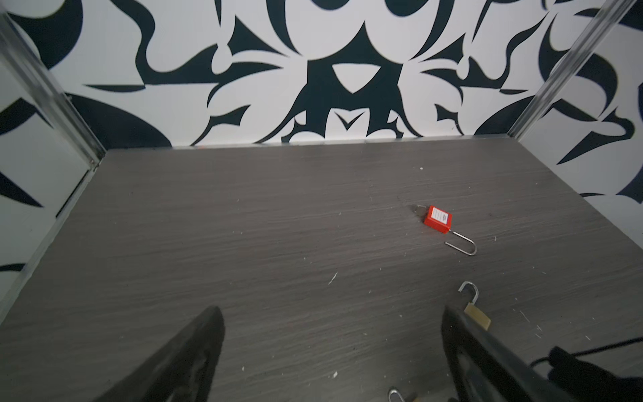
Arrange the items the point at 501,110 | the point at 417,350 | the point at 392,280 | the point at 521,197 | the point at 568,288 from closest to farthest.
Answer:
the point at 417,350 < the point at 392,280 < the point at 568,288 < the point at 521,197 < the point at 501,110

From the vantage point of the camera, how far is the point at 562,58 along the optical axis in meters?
0.623

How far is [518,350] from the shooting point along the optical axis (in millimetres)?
329

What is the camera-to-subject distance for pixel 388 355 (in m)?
0.308

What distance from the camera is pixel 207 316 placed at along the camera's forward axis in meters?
0.086

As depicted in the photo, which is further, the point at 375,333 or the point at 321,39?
the point at 321,39

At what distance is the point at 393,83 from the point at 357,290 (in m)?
0.471

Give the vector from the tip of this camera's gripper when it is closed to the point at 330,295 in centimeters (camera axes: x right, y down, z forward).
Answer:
(0.1, 9.9, 25.6)

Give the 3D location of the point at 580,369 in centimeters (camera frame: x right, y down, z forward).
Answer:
(14.6, 9.7, 13.1)

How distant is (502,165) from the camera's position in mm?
625

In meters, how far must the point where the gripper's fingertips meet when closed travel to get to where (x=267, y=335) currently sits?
0.265

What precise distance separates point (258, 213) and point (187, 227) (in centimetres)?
12.3

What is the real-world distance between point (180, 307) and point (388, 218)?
377 mm

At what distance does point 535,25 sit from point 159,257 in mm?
927

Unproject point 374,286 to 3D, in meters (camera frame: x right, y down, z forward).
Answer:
(0.072, 0.144, 0.367)

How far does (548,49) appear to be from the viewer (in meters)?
0.596

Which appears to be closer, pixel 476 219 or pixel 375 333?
pixel 375 333

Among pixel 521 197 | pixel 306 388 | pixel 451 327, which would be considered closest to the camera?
pixel 451 327

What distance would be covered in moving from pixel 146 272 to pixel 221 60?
0.388m

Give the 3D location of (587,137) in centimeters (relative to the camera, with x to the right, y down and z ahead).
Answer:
(69.4, -13.5, 60.3)

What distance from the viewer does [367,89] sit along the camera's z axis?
0.568 meters

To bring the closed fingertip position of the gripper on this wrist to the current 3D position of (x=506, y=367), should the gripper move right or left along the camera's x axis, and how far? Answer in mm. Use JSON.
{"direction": "right", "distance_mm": 50}

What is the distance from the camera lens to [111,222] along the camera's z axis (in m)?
0.387

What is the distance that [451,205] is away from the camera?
19.85 inches

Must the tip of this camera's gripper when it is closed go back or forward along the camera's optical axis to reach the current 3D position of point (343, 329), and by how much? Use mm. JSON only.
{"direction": "forward", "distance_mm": 228}

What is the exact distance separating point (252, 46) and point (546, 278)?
69.6 cm

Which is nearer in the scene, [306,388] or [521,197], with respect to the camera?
[306,388]
